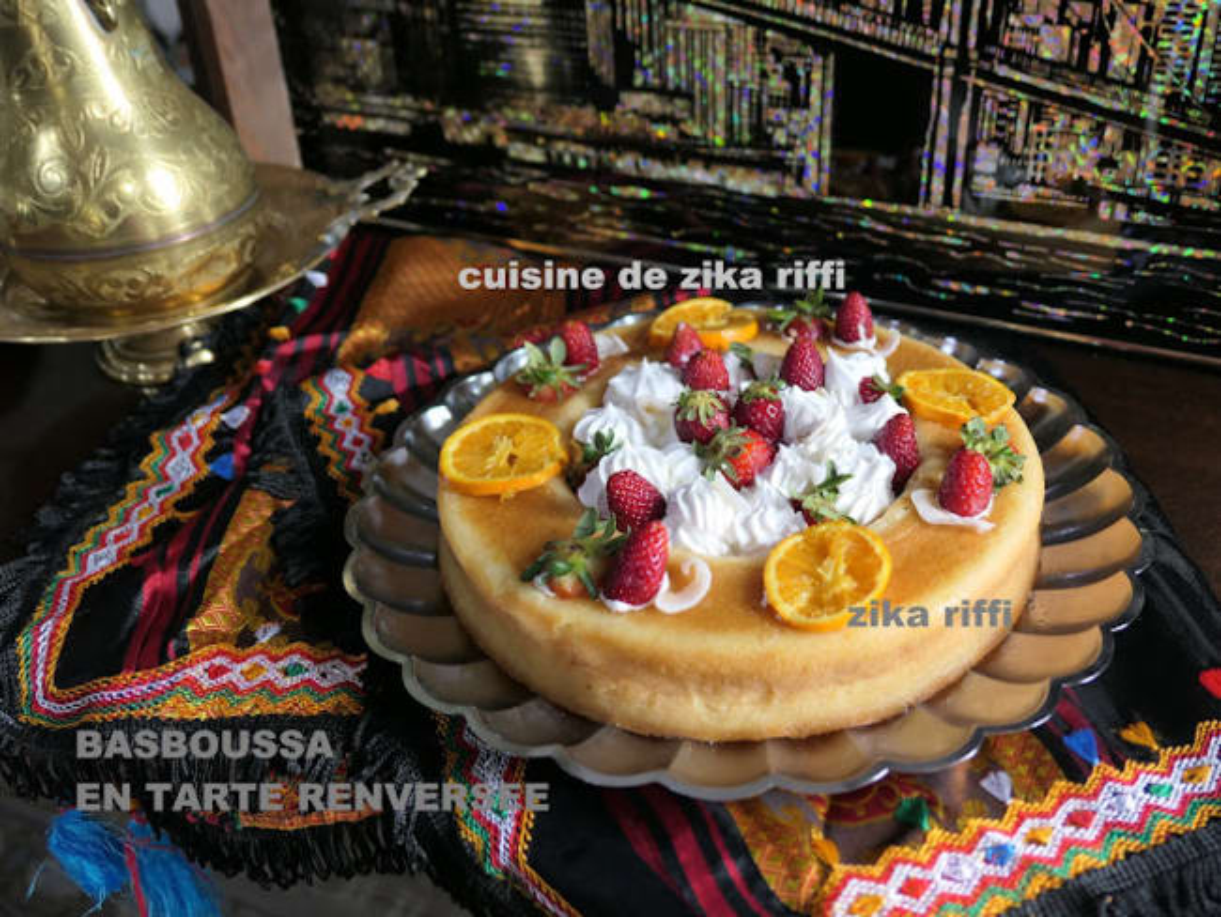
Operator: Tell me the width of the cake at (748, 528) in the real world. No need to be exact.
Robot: 267 mm
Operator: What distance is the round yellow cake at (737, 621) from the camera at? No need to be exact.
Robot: 712 mm
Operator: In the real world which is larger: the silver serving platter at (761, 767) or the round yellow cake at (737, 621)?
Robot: the silver serving platter
